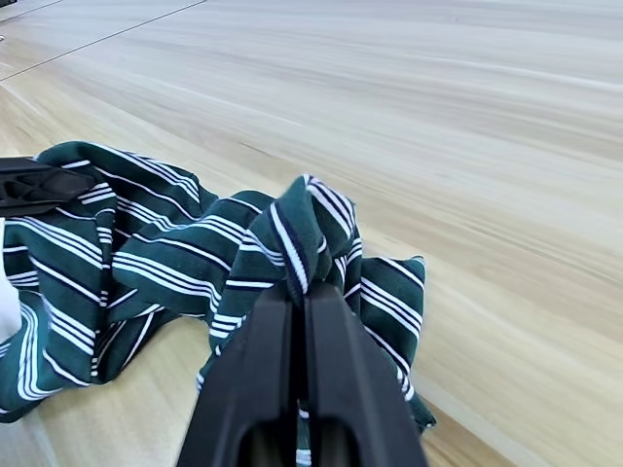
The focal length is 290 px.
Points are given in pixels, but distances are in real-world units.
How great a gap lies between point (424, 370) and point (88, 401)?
0.183m

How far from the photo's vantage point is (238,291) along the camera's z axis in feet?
0.373

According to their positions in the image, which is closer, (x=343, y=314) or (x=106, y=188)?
(x=343, y=314)

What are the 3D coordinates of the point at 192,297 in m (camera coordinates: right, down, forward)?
(-0.061, 0.024, 0.153)

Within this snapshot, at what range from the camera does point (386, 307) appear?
0.136 metres

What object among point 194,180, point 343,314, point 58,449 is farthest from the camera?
point 194,180

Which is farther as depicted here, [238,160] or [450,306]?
[238,160]

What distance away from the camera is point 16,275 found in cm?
15.6

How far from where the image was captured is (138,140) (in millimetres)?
333

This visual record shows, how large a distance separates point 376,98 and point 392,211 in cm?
16.4

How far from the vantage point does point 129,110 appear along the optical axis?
0.383 m

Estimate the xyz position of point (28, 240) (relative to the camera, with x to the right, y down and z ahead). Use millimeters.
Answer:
(-145, -5, 151)

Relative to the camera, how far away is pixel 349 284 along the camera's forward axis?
13.2 centimetres

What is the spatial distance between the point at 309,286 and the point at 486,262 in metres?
0.143

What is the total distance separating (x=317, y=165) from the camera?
26.2 cm

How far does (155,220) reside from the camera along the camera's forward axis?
0.181 m

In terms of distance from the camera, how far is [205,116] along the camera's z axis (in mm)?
345

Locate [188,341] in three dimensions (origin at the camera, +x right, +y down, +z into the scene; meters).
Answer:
(-0.074, 0.055, 0.177)

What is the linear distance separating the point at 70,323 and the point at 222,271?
0.082 metres

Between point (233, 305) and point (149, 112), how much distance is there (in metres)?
0.365

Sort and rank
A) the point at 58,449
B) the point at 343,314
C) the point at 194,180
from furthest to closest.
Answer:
the point at 194,180 > the point at 58,449 > the point at 343,314

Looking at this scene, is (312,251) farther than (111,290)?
No

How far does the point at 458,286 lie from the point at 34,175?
237 mm
